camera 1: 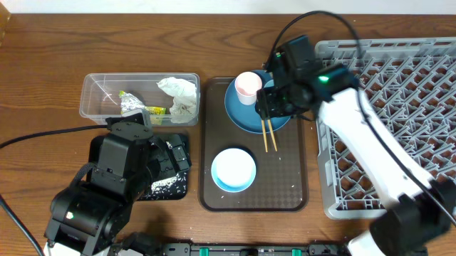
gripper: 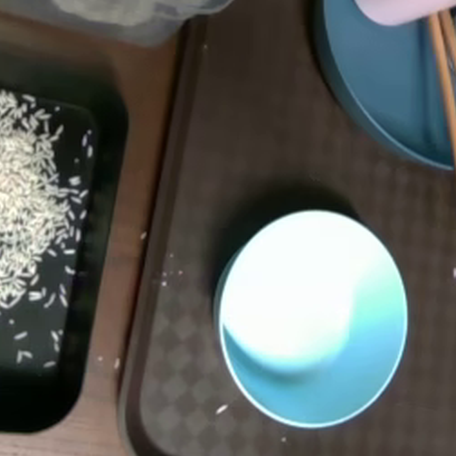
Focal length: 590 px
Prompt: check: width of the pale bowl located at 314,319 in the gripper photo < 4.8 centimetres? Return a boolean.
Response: False

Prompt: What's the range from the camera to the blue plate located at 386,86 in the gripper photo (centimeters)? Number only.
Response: 42.1

